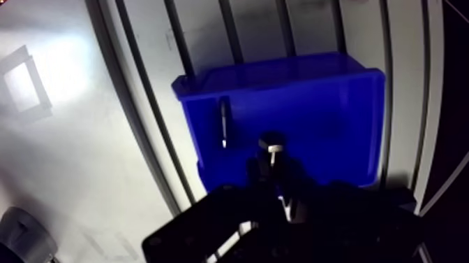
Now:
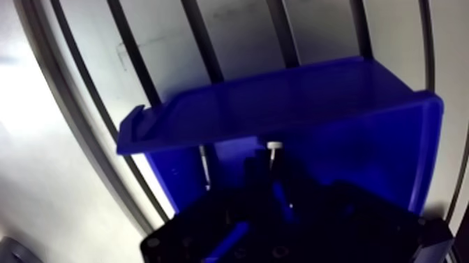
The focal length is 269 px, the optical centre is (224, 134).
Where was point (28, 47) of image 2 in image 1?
[88, 24]
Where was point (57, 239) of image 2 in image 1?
[72, 202]
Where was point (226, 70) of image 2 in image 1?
[245, 54]
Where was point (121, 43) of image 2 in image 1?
[170, 29]
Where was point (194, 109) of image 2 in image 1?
[227, 76]
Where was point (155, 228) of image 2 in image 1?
[170, 185]
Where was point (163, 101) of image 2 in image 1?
[197, 74]
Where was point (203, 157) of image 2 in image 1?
[223, 117]
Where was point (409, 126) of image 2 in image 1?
[367, 93]
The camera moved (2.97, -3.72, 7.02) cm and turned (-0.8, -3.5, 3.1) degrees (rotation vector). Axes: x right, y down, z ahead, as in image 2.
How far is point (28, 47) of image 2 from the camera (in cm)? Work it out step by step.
Same point in image 1: (88, 24)
Lens distortion: too large to triangulate
Depth by eye ≈ 16.5 cm
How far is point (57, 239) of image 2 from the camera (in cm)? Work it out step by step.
Same point in image 1: (72, 202)
Lens distortion: too large to triangulate
Depth by eye ≈ 31.4 cm
